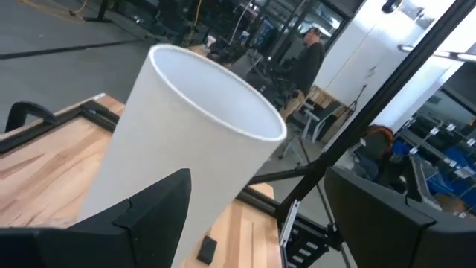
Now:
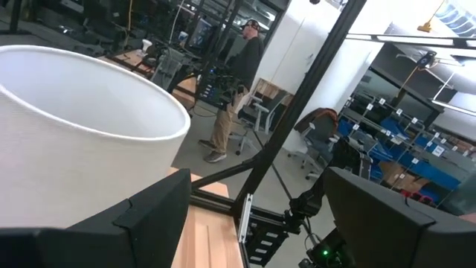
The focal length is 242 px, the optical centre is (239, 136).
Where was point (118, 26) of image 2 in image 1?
[186, 21]
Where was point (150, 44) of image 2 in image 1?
[214, 40]
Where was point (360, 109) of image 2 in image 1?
[421, 132]
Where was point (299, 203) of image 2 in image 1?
hidden
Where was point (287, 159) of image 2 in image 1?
hidden
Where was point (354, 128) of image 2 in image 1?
[411, 152]
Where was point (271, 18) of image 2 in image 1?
[335, 25]
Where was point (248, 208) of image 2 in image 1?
[293, 214]
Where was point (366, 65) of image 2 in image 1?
[437, 84]
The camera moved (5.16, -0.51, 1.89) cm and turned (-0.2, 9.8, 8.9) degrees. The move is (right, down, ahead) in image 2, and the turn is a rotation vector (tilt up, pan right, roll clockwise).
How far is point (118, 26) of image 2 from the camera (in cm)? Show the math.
Same point in image 1: (186, 21)
Lens distortion: small
Without the rotation = (186, 21) rotated by (0.2, -9.8, -8.9) degrees = (122, 26)
Shift in x = 122 - 118 = 4 px, too small to triangulate
Depth by eye ≈ 381.7 cm
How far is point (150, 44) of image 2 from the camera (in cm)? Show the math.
Same point in image 1: (214, 40)
Lens distortion: small
Without the rotation = (214, 40) rotated by (0.2, -9.8, -8.9) degrees = (156, 44)
Shift in x = 156 - 150 = 6 px, too small to triangulate
Depth by eye ≈ 264.1 cm
